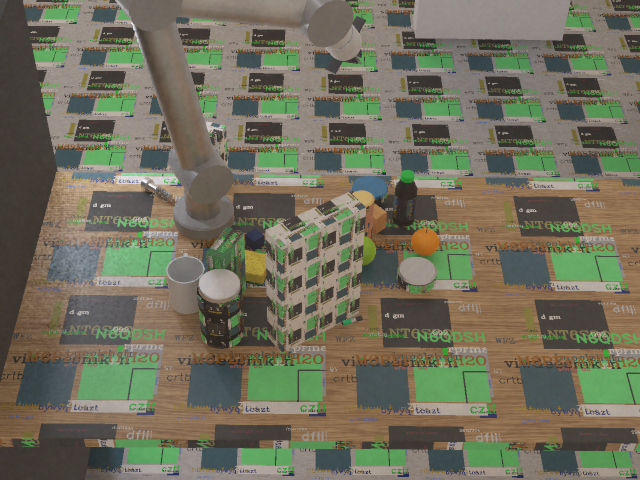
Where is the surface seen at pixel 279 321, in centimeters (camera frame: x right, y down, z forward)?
(-8.0, 16.1, 206.6)

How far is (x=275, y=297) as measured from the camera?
2.033m

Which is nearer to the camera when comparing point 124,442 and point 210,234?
point 124,442

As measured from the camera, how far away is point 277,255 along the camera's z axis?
6.370 ft

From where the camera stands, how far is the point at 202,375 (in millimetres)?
2081

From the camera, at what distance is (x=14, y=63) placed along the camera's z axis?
2134 mm

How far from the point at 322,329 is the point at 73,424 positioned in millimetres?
531

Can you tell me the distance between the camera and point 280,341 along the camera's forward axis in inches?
82.89

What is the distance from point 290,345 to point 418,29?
102.37 inches

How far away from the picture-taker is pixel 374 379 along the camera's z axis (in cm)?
208.3

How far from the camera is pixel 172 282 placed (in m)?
2.140

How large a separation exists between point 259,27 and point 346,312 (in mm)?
2576

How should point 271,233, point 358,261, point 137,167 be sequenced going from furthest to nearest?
point 137,167, point 358,261, point 271,233

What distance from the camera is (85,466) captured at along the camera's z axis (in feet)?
9.494

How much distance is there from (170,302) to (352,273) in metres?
0.399

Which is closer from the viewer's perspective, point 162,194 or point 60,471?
point 162,194

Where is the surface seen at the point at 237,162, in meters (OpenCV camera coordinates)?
(-0.305, -0.286, 3.860)
